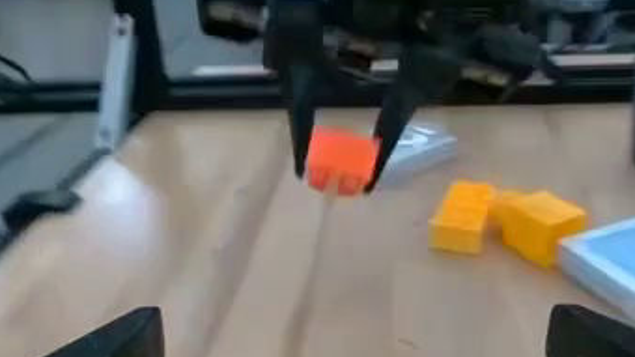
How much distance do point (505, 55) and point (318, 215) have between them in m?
0.186

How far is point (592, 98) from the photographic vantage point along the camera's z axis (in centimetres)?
63.5

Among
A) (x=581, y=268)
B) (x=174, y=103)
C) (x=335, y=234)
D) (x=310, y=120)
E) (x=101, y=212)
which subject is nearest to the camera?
(x=310, y=120)

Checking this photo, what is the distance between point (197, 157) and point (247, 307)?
24.5 cm

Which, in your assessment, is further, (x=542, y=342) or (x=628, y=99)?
(x=628, y=99)

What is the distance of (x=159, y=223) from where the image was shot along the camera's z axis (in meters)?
0.454

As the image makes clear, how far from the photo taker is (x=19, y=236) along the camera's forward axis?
17.61 inches

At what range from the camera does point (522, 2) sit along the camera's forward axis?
334 millimetres

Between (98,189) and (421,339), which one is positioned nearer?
(421,339)

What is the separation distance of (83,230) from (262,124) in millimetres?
243

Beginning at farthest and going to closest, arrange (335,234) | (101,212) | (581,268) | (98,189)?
(98,189)
(101,212)
(335,234)
(581,268)

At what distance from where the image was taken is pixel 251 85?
0.704 meters

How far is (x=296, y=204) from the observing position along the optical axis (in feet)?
1.544

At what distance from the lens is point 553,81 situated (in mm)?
645

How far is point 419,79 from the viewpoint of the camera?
1.038ft

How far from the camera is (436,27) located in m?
0.327

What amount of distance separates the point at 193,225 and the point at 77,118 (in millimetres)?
329

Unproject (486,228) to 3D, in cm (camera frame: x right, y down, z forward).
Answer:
(11.6, 3.5, 42.1)

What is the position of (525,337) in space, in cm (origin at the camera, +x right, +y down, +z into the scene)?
(11.0, 8.4, 31.9)

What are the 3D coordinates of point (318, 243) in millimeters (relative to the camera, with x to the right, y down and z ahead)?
(0, 45, 416)

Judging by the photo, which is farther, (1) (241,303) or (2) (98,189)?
(2) (98,189)

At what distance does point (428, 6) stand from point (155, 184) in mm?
292

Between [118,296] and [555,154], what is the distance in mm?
374
